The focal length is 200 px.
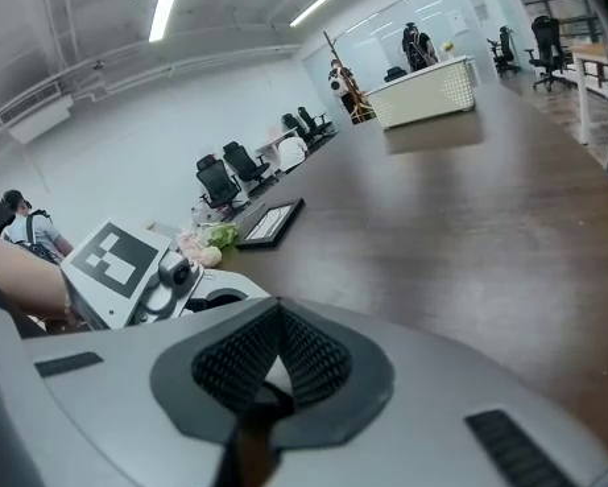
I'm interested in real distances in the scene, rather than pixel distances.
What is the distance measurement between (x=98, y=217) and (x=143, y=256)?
361.6cm

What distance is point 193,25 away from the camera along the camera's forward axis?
6.678 ft

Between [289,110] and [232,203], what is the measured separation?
9.887 feet

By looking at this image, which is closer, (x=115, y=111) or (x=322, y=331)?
(x=322, y=331)

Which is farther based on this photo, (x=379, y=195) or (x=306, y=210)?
(x=306, y=210)

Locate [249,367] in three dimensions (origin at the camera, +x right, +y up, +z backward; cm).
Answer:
(-2.4, -5.9, -8.8)

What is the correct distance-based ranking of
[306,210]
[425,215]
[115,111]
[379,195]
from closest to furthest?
[425,215]
[379,195]
[306,210]
[115,111]

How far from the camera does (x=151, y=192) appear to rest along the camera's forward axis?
2.643m

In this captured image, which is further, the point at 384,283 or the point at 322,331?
the point at 384,283

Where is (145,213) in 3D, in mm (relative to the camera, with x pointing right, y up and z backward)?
(-2537, 392, -2627)

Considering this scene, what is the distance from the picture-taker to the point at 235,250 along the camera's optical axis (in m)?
0.425

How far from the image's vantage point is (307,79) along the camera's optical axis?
451.4cm

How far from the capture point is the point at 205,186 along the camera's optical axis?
9.784 feet

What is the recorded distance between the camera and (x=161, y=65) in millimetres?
2048

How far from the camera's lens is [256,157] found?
383.7 cm

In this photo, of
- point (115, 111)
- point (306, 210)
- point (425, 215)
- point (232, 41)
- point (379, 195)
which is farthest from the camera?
point (232, 41)

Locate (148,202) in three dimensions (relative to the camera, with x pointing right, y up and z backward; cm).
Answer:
(-251.3, 56.9, -263.2)

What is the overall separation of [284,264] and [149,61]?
431.1 cm

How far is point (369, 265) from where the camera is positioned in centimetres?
23.3

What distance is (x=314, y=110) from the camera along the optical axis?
4.722m

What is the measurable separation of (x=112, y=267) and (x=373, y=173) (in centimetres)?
45.1

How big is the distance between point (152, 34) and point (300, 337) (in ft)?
10.615

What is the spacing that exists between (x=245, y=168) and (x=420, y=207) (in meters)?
3.833
